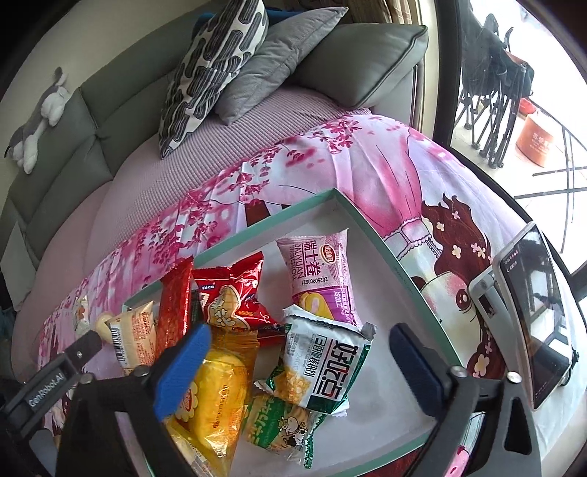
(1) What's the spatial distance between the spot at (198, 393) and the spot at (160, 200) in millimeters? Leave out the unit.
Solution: 371
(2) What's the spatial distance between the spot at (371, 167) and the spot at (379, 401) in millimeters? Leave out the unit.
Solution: 253
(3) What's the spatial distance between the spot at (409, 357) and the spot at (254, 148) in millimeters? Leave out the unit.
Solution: 380
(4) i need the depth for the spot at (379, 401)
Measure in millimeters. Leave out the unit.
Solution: 139
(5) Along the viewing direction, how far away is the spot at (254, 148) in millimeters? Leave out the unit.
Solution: 354
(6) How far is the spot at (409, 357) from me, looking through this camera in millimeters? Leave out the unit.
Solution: 83
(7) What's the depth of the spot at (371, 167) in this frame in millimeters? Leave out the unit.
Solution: 256
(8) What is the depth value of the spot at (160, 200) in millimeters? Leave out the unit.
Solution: 358
